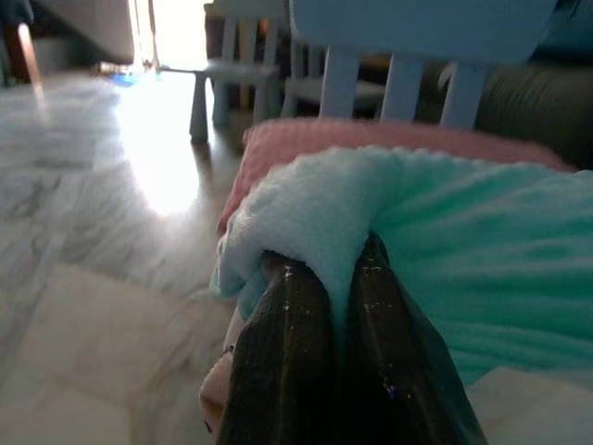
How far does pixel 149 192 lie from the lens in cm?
110.5

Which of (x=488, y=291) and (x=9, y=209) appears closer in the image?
(x=488, y=291)

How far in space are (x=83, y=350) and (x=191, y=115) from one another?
110.9cm

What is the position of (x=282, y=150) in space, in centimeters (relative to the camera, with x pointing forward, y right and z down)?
(40.4, -1.9, -7.7)

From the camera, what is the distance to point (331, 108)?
554 mm

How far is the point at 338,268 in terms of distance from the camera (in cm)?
7.3

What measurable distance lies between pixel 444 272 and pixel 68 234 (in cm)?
97.2

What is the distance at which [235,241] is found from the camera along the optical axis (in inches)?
3.60

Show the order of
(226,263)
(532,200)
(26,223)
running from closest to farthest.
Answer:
1. (226,263)
2. (532,200)
3. (26,223)

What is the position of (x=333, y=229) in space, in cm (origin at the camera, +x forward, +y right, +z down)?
(7.8, 0.7, 0.2)

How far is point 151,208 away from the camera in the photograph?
102.8 centimetres

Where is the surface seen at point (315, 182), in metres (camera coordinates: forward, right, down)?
(0.090, 0.004, -0.010)

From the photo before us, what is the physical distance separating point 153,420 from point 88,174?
90.6cm

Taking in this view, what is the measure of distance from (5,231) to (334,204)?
1.056 metres

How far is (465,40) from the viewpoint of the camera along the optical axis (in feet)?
1.664

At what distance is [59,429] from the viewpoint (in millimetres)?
494

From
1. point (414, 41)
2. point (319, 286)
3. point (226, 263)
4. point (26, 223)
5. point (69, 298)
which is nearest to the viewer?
point (319, 286)

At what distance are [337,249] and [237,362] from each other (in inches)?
1.12

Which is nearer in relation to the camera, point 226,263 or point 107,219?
point 226,263

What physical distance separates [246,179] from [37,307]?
22.56 inches

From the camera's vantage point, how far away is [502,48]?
0.511 m

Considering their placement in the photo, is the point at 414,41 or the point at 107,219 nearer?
the point at 414,41

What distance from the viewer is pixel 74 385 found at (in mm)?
549
